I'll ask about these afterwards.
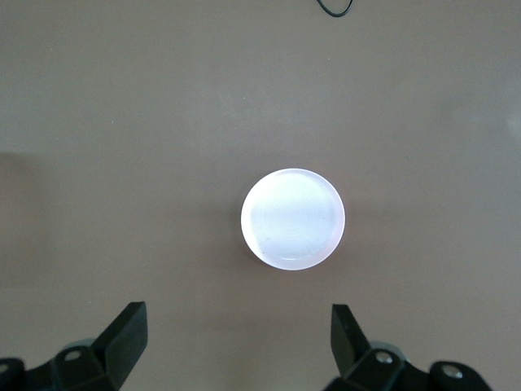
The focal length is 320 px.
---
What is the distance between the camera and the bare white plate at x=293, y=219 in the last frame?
57.6 cm
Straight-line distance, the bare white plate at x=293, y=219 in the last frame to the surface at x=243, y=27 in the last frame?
34.9 cm
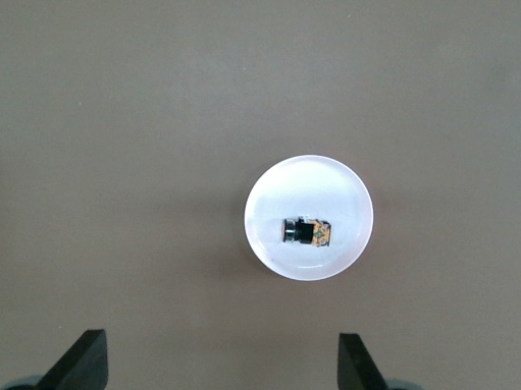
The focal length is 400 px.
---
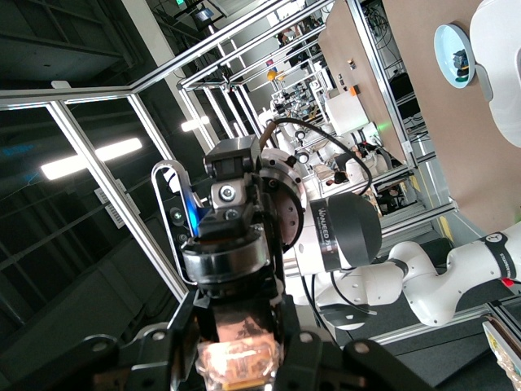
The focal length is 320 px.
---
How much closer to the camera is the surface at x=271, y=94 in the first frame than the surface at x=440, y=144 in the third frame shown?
77.8 cm
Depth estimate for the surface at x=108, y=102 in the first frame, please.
56.1 cm
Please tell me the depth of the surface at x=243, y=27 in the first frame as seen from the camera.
54.2 cm
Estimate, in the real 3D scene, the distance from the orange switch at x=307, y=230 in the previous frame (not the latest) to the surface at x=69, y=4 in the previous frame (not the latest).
46.4 cm
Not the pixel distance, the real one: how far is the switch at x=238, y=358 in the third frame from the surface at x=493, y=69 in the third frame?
57.9 cm
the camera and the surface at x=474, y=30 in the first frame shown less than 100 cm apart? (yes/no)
Yes
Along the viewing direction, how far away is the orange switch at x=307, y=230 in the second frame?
57.7 cm
